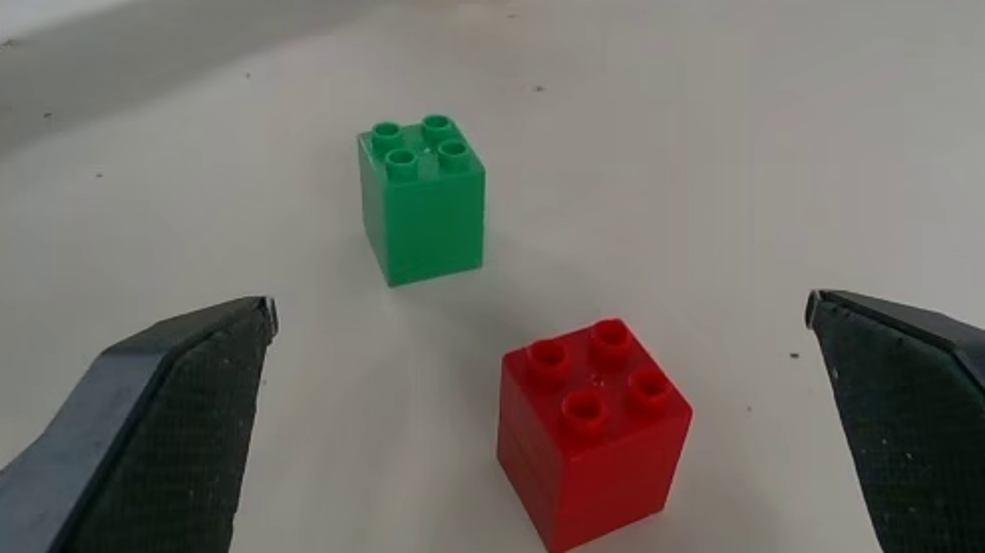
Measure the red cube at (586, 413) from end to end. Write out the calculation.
Physical span ≈ 4.5 cm
Edge pixels: (554, 338), (632, 521)
Apparent span = sqrt((632 - 554)^2 + (521 - 338)^2) = 199 px
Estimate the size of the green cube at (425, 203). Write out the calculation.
Physical span ≈ 4.5 cm
Edge pixels: (414, 126), (436, 275)
Apparent span = sqrt((436 - 414)^2 + (275 - 126)^2) = 151 px
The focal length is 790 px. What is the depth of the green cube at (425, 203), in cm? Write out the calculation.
Distance from the camera = focal length * physical span / apparent span = 790 * 4.5 / 151 = 23.5 cm
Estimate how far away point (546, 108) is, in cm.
32.3
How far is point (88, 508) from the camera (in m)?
0.058
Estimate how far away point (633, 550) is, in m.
0.171
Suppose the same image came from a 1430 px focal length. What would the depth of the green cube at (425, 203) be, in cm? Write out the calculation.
Distance from the camera = focal length * physical span / apparent span = 1430 * 4.5 / 151 = 42.6 cm
